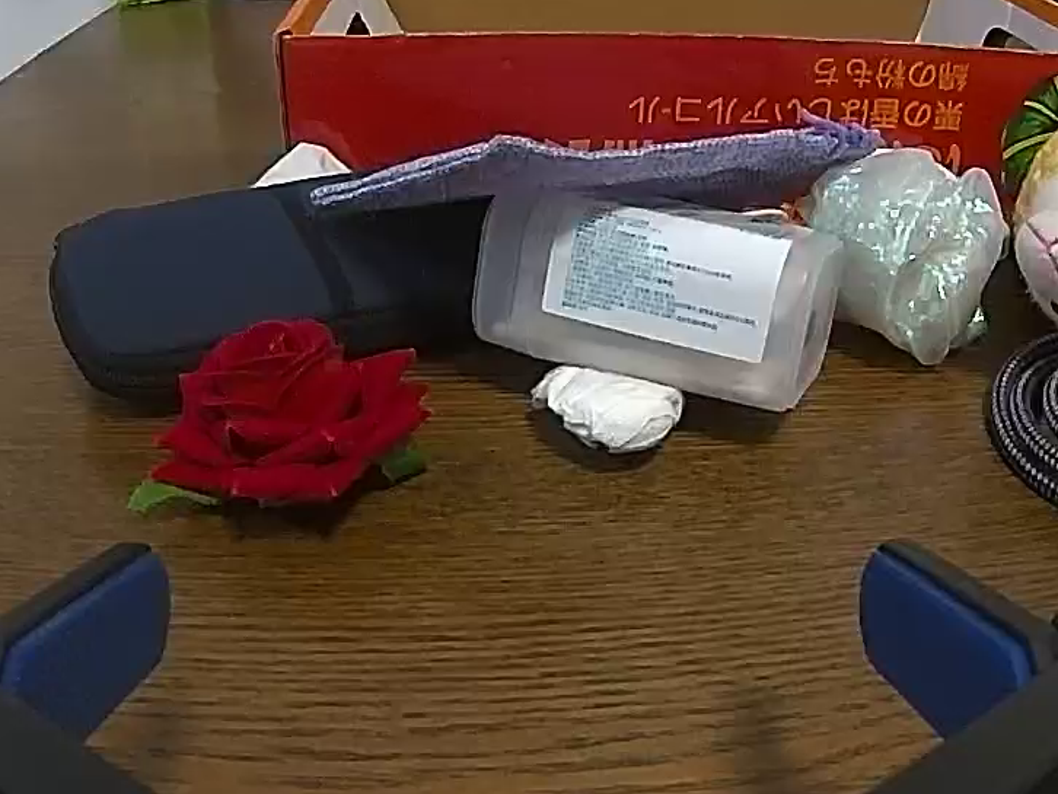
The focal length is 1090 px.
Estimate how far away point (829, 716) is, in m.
0.19
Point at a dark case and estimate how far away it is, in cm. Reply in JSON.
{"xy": [220, 277], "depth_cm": 29.2}
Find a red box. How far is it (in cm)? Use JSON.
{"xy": [716, 88], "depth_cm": 36.5}
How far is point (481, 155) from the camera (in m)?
0.26
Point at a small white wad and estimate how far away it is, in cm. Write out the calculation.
Pixel: (609, 408)
Edge pixels: (531, 395), (674, 426)
Apparent size = sqrt((674 - 531)**2 + (426 - 395)**2) = 146 px
True size ~ 3.6 cm
Depth = focal length * true size / apparent size = 1090 * 3.6 / 146 = 26.9 cm
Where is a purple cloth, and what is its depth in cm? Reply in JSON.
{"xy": [596, 169], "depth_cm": 26.1}
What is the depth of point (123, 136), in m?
0.51
